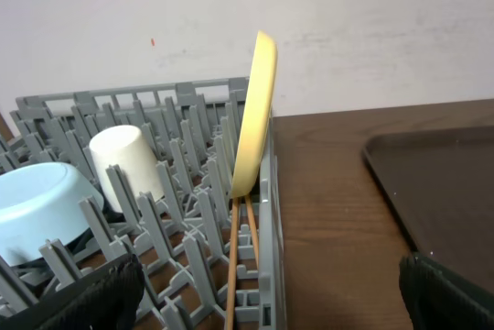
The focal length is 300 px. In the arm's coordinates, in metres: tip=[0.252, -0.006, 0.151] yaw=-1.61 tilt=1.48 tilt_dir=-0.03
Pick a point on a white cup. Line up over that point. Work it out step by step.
White cup: at (118, 146)
Going straight down, the gripper lands: below the picture
Offset right in the picture ≈ -0.166 m
Offset up in the picture ≈ 0.220 m
Picture right, in the arm's axes = (cos(yaw), sin(yaw)) = (cos(-1.61), sin(-1.61)) = (-0.039, -0.999)
Picture up, in the arm's axes = (-sin(yaw), cos(yaw)) = (0.999, -0.039)
Move = offset right × picture right + offset up × picture up = -0.166 × (-0.039, -0.999) + 0.220 × (0.999, -0.039) = (0.226, 0.157) m
New position = tip + move = (0.252, -0.006) + (0.226, 0.157) = (0.478, 0.151) m
Length of the move = √(0.226² + 0.157²) = 0.275 m
Lined up before moving (within 0.02 m)? 0.275 ≥ 0.02, so no
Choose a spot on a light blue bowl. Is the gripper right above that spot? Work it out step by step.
Light blue bowl: at (26, 211)
Going straight down, the gripper lands: below the picture
Offset right in the picture ≈ -0.212 m
Offset up in the picture ≈ 0.131 m
Picture right, in the arm's axes = (cos(yaw), sin(yaw)) = (cos(-1.61), sin(-1.61)) = (-0.039, -0.999)
Picture up, in the arm's axes = (-sin(yaw), cos(yaw)) = (0.999, -0.039)
Move = offset right × picture right + offset up × picture up = -0.212 × (-0.039, -0.999) + 0.131 × (0.999, -0.039) = (0.139, 0.207) m
New position = tip + move = (0.252, -0.006) + (0.139, 0.207) = (0.391, 0.201) m
Length of the move = √(0.139² + 0.207²) = 0.249 m
Lined up (within 0.02 m)? 0.249 ≥ 0.02, so no
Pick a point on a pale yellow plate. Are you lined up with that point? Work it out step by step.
Pale yellow plate: at (263, 71)
Going straight down, the gripper lands: below the picture
Offset right in the picture ≈ -0.003 m
Offset up in the picture ≈ 0.194 m
Picture right, in the arm's axes = (cos(yaw), sin(yaw)) = (cos(-1.61), sin(-1.61)) = (-0.039, -0.999)
Picture up, in the arm's axes = (-sin(yaw), cos(yaw)) = (0.999, -0.039)
Move = offset right × picture right + offset up × picture up = -0.003 × (-0.039, -0.999) + 0.194 × (0.999, -0.039) = (0.194, -0.005) m
New position = tip + move = (0.252, -0.006) + (0.194, -0.005) = (0.446, -0.011) m
Length of the move = √(0.194² + (-0.005)²) = 0.194 m
Lined up (within 0.02 m)? 0.194 ≥ 0.02, so no
